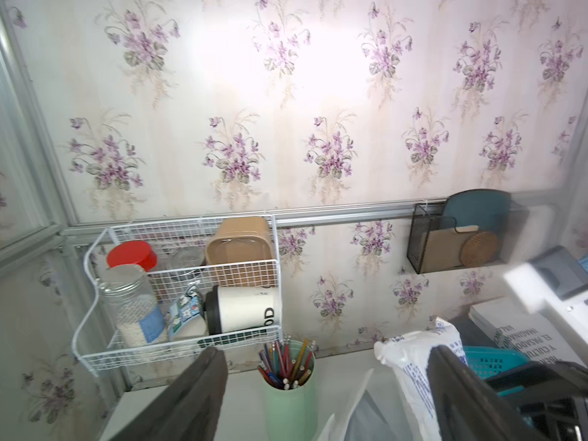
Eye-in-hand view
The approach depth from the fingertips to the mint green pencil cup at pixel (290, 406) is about 0.184 m.
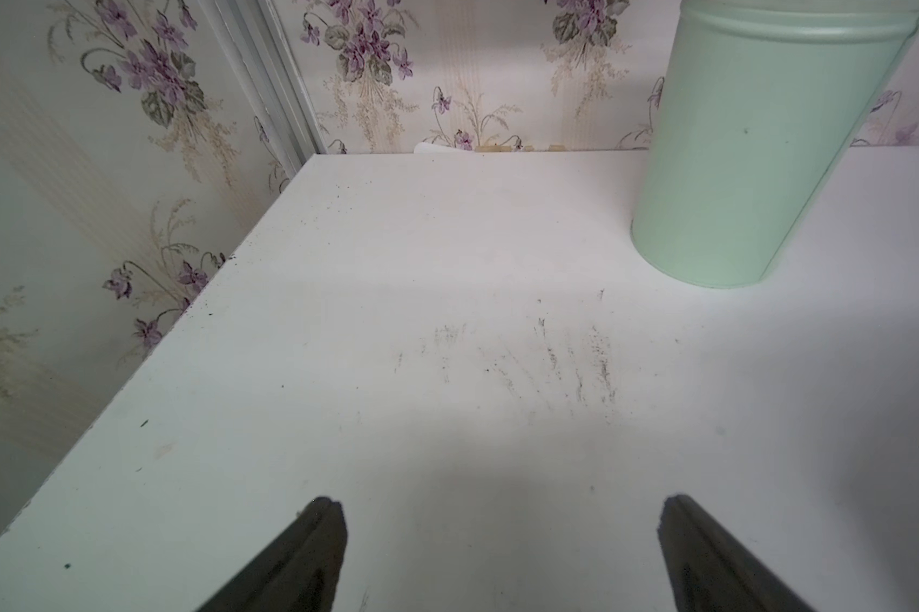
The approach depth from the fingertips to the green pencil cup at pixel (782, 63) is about 0.122 m.
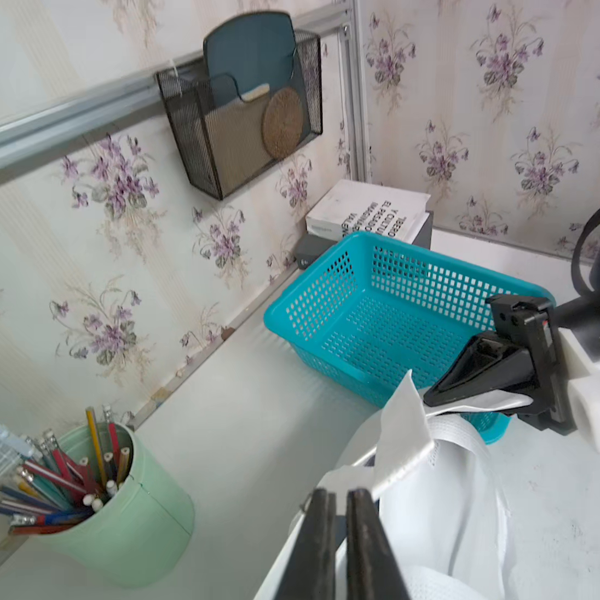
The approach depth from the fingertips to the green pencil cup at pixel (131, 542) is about 0.156 m.
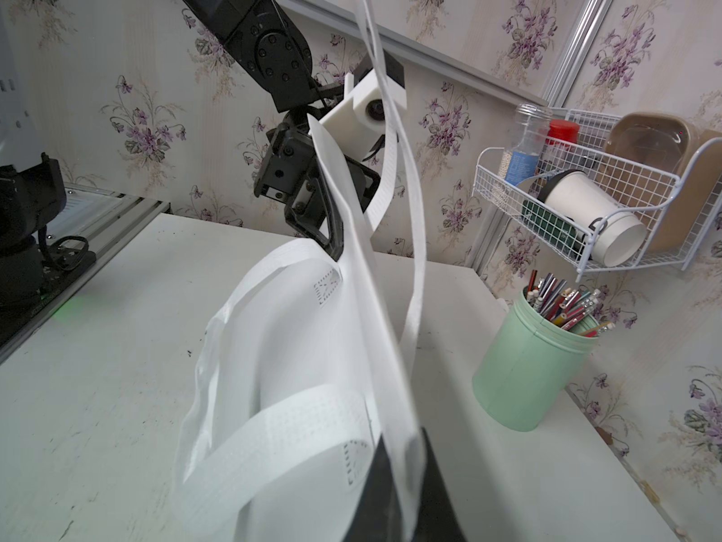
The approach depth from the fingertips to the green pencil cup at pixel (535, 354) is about 0.221 m.
